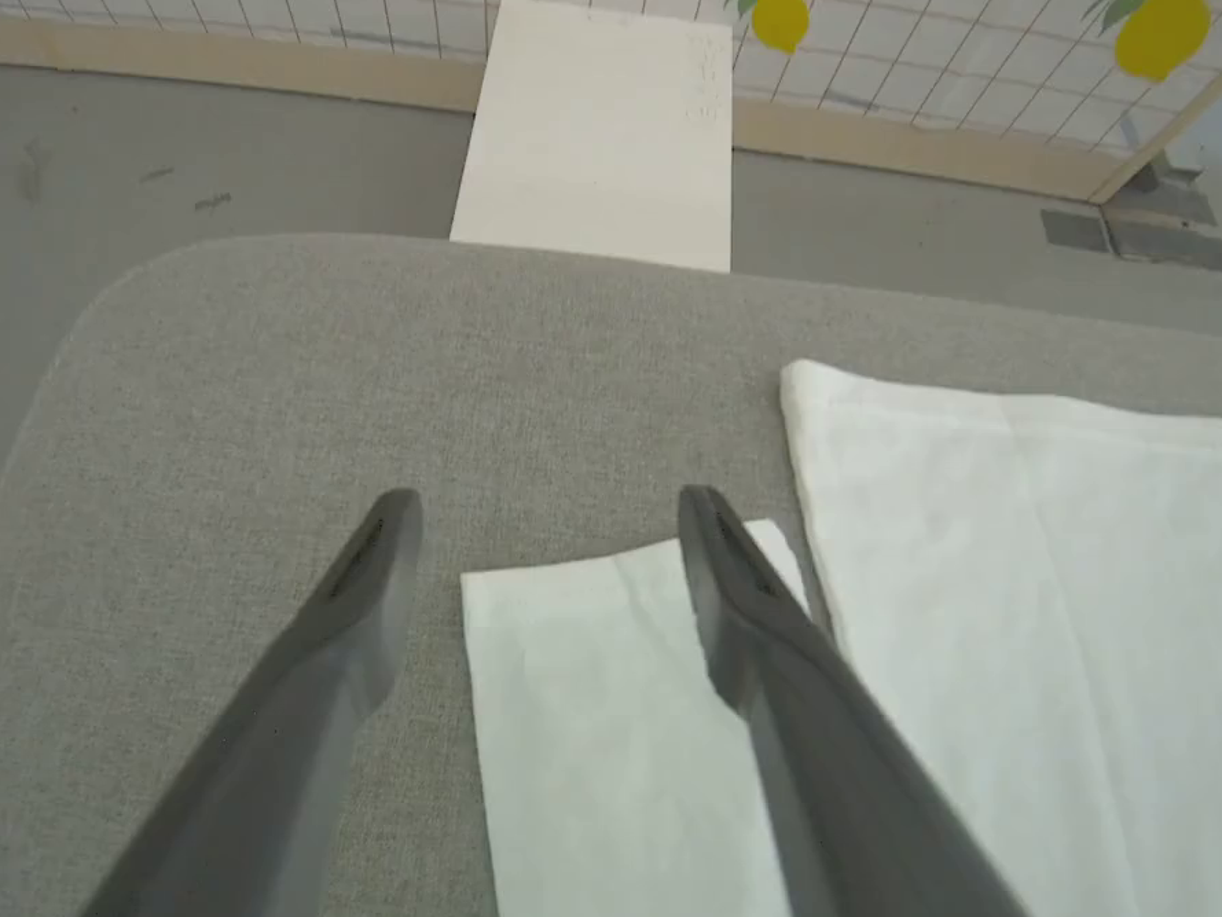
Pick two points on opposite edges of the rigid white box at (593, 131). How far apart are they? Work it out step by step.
Physical size ≈ 22.4 cm
Edge pixels: (475, 117), (733, 148)
Size in pixels = √((733 - 475)² + (148 - 117)²) = 260 px
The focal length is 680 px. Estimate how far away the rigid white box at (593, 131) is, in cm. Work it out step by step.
Distance from the camera = focal length × physical size / size in pixels = 680 × 22.4 / 260 = 58.6 cm
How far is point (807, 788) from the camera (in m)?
0.07
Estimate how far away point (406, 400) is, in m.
0.25
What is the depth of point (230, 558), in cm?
22.4
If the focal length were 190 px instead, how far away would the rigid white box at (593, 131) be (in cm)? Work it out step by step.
Distance from the camera = focal length × physical size / size in pixels = 190 × 22.4 / 260 = 16.4 cm
